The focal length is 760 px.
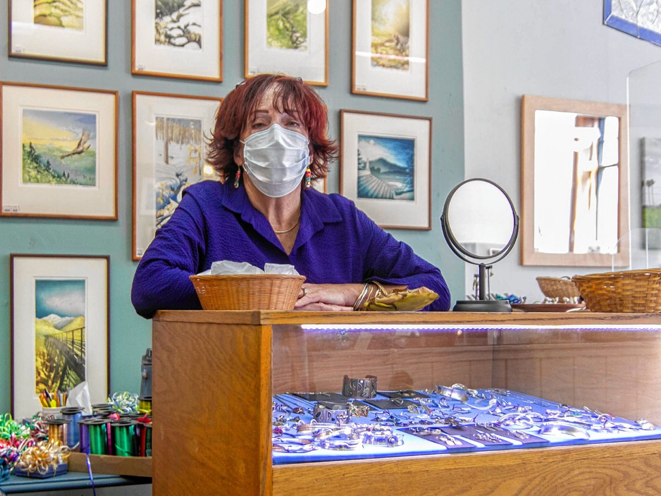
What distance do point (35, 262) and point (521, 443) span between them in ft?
8.18

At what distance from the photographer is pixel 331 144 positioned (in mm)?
2745

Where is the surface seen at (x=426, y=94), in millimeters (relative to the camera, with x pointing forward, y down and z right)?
(4308, -860, 534)

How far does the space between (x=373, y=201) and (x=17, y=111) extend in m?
1.87

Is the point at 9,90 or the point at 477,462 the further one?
the point at 9,90

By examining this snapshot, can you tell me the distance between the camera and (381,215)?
13.7 ft

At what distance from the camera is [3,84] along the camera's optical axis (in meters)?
3.41

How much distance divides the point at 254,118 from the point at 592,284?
1169mm

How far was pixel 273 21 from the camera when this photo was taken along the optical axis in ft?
12.9

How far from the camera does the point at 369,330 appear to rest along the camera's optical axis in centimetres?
159

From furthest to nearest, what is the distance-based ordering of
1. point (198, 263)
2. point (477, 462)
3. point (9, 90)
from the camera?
point (9, 90) > point (198, 263) > point (477, 462)

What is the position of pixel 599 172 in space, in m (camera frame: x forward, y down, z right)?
(5.20, -0.50, 1.78)

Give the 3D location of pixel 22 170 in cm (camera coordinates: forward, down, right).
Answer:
(343, -36, -142)

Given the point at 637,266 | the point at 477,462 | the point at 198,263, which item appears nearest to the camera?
the point at 477,462

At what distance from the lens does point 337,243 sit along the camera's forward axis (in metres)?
2.67

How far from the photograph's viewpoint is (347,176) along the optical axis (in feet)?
13.4

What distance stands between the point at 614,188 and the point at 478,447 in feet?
13.1

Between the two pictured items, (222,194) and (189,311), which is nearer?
(189,311)

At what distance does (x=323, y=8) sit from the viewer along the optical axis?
4.06 m

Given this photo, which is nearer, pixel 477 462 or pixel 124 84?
pixel 477 462

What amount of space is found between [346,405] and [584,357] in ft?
2.19

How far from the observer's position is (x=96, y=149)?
3.56m

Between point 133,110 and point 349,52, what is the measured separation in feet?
4.06
